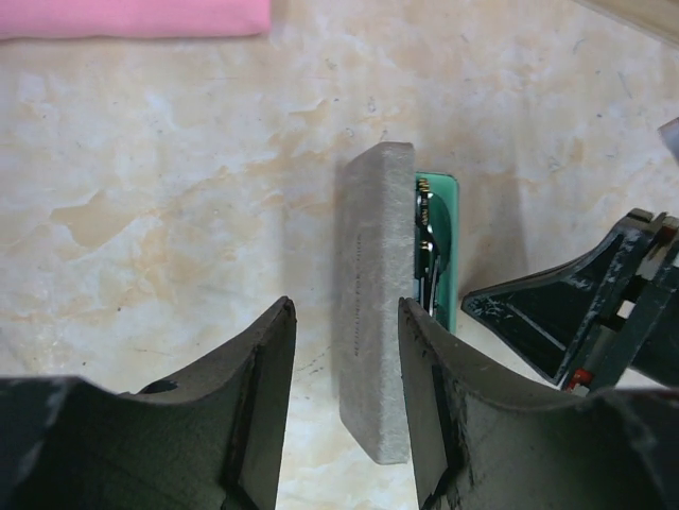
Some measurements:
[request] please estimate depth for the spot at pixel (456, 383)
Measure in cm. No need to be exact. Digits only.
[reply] 8
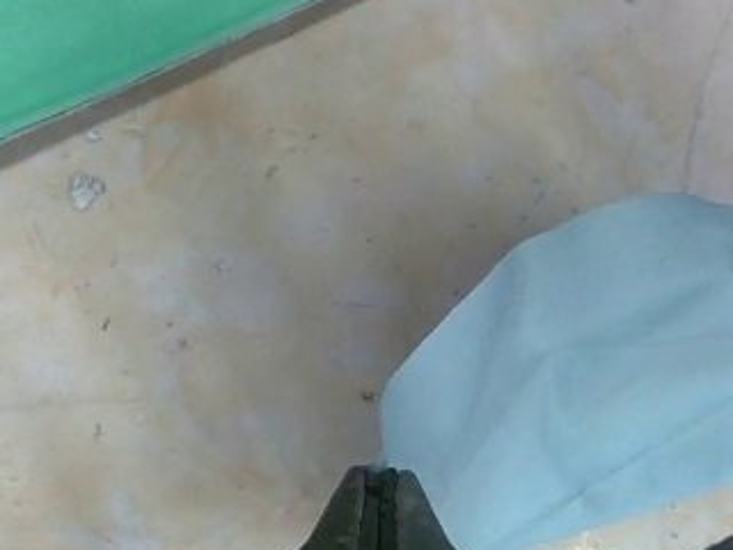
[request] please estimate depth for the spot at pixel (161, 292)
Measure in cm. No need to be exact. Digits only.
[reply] 23
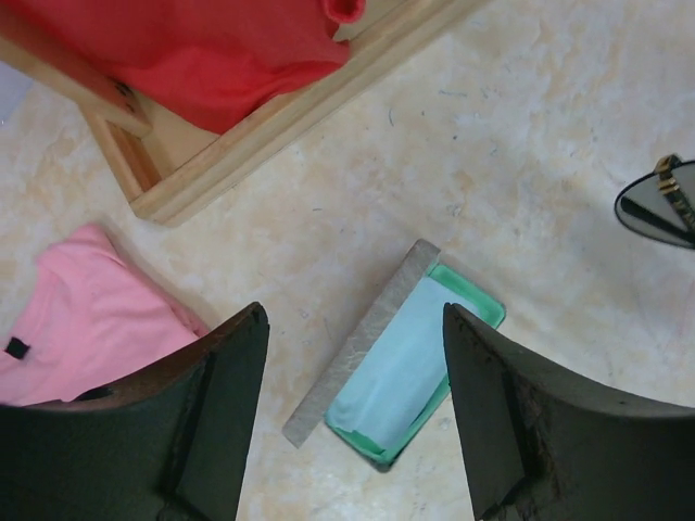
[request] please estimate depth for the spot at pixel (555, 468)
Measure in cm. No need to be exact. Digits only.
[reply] 7
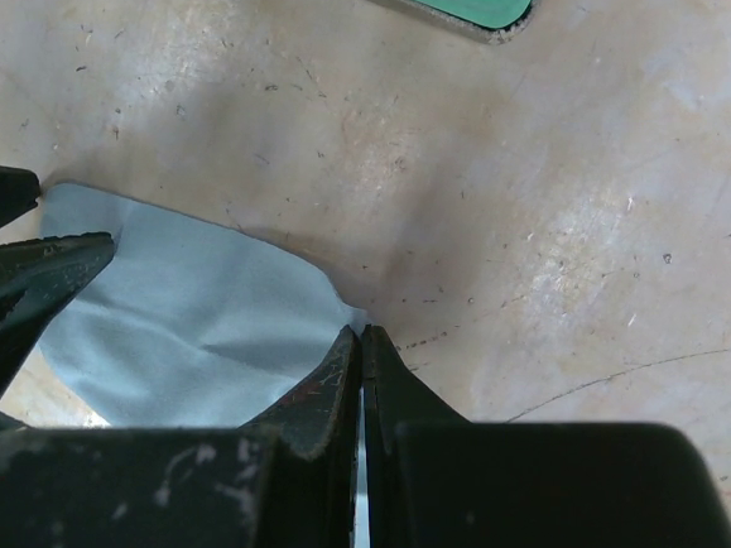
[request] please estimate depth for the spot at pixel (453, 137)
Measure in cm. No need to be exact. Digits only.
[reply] 13
